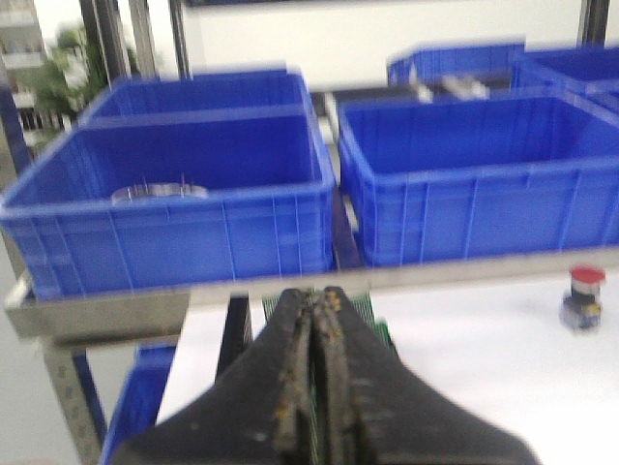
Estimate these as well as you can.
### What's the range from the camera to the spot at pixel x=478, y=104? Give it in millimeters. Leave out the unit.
890

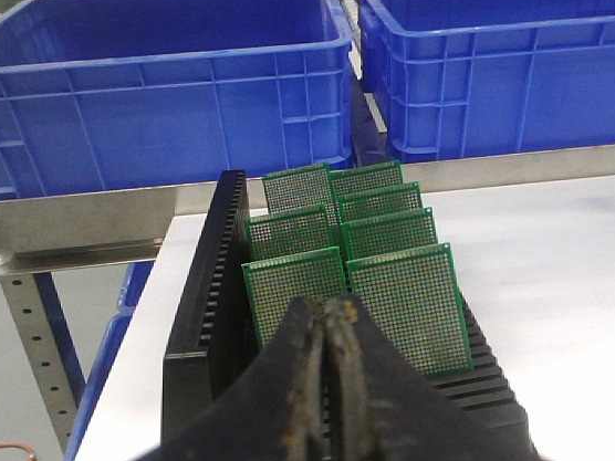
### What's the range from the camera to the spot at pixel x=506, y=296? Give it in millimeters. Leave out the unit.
435

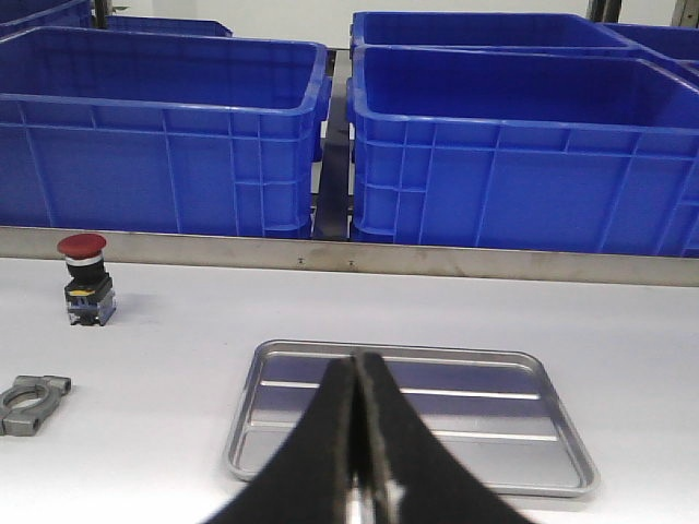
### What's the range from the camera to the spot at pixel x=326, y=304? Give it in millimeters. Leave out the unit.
540

